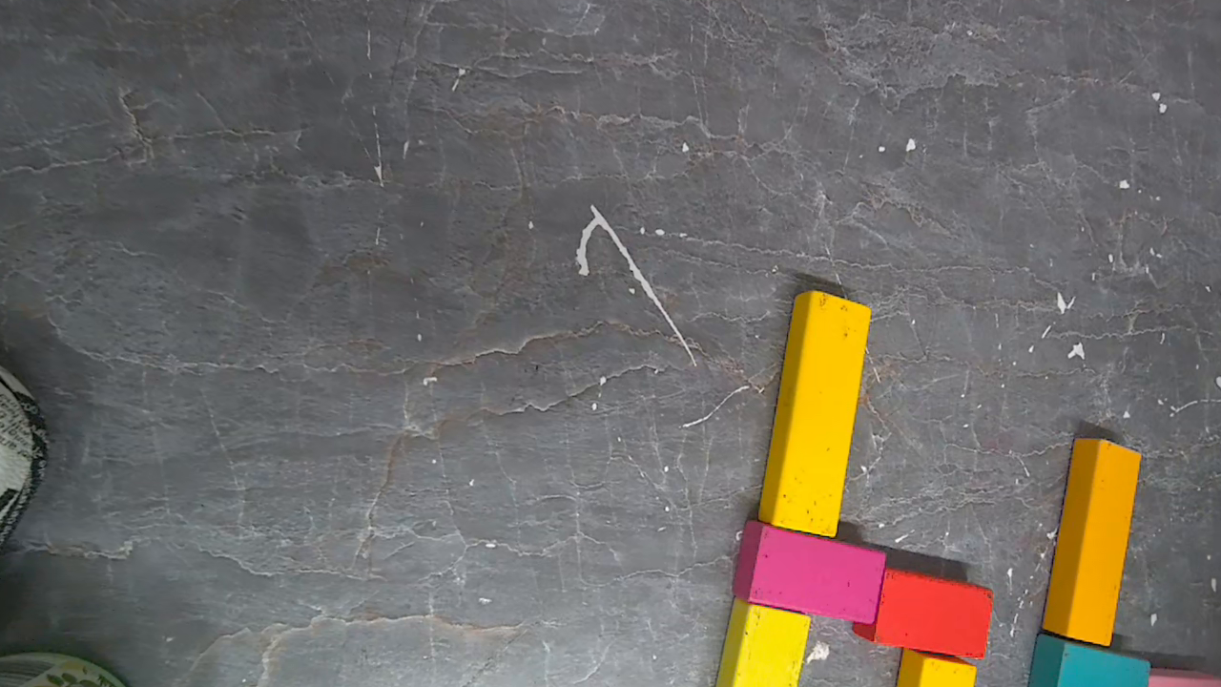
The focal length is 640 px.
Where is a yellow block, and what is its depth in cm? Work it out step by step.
Location: (1103, 470)
Endpoints: (1076, 639), (1110, 441)
Size in pixels = sqrt((1110 - 1076)^2 + (639 - 441)^2) = 201 px
Actual size: about 9.0 cm
Depth = focal length * actual size / size in pixels = 640 * 9.0 / 201 = 28.7 cm
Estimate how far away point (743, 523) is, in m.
0.263
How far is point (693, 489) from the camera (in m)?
0.256
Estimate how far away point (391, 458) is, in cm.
22.2
